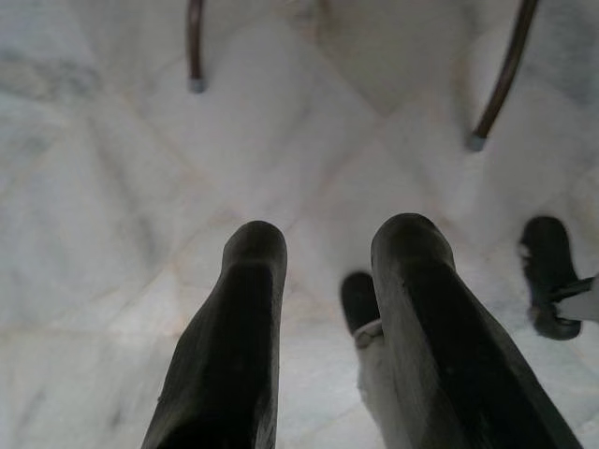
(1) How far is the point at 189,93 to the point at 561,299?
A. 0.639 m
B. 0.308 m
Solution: A.
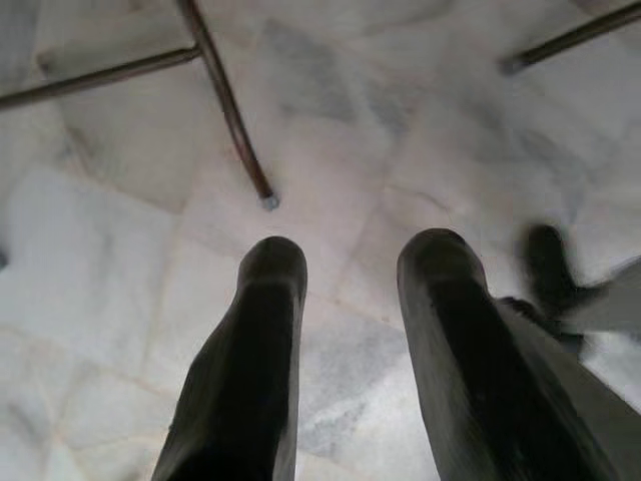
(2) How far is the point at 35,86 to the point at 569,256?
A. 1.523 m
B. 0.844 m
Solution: B.
